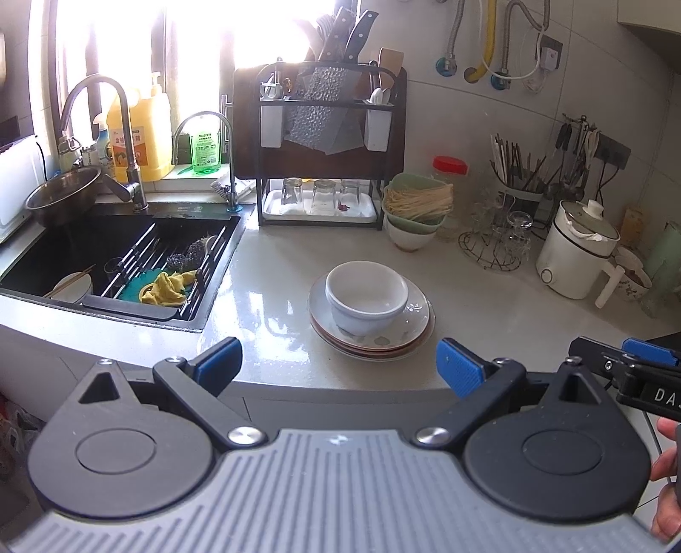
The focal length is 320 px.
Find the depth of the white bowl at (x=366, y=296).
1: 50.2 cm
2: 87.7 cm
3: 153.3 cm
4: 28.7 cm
1

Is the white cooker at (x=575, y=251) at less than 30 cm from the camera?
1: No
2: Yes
1

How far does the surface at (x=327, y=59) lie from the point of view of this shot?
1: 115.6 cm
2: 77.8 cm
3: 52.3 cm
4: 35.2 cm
3

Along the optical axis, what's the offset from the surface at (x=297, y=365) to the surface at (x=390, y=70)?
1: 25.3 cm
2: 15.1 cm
2

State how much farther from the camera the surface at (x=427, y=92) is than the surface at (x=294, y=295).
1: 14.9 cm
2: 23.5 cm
1

